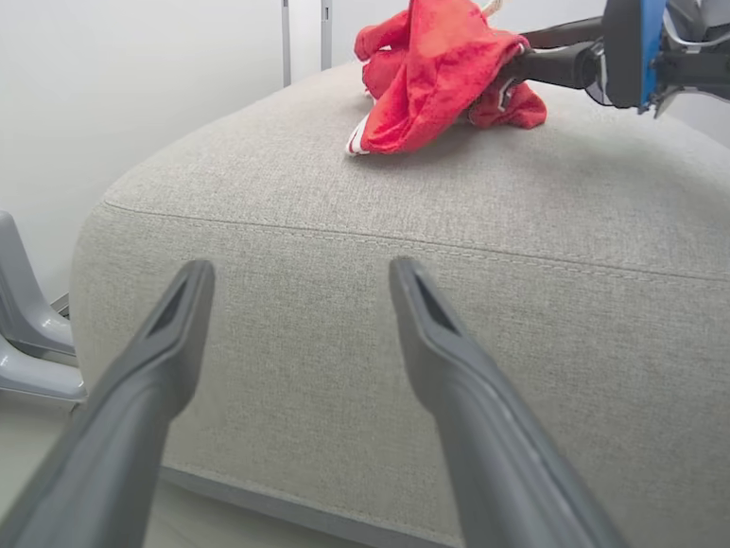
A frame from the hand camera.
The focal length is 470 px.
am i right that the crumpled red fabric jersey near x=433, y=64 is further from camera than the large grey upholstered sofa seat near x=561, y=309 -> yes
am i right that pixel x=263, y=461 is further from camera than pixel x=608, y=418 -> yes
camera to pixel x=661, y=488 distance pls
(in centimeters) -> 27.3 cm
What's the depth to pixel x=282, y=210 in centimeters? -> 29.3 cm
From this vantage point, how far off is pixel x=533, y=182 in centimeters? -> 29.6 cm
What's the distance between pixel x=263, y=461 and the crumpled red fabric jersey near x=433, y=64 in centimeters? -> 30.3 cm
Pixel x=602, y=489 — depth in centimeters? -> 28.2 cm
